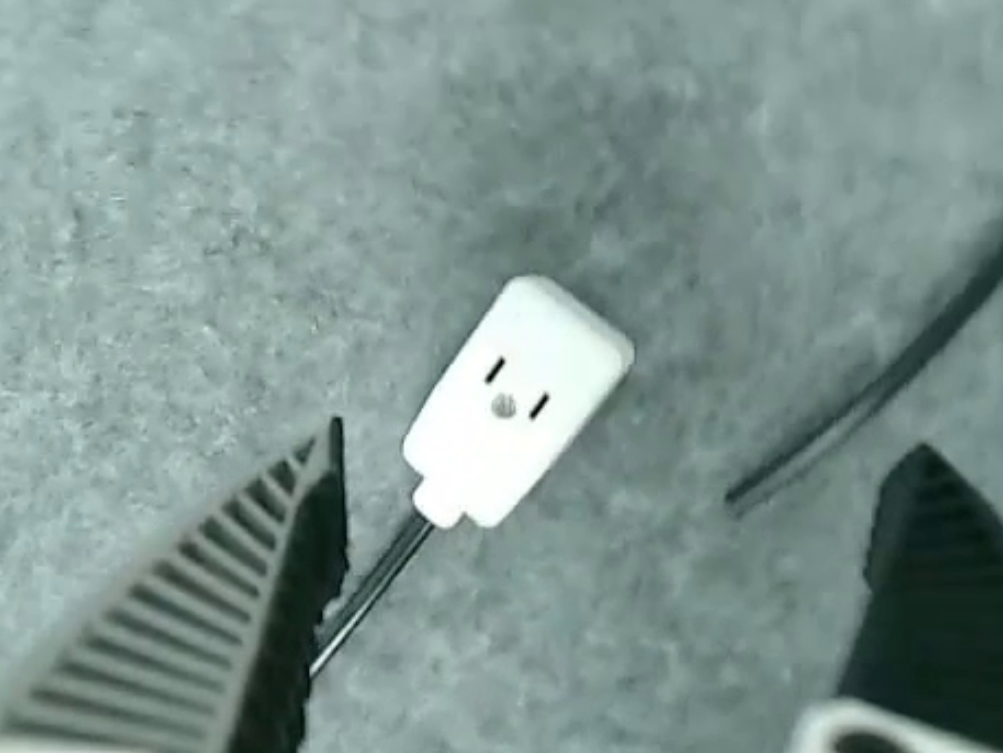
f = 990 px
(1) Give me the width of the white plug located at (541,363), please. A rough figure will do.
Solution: about 3 cm
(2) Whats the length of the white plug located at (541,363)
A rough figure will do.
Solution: about 6 cm
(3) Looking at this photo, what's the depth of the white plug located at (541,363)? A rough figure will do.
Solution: about 21 cm
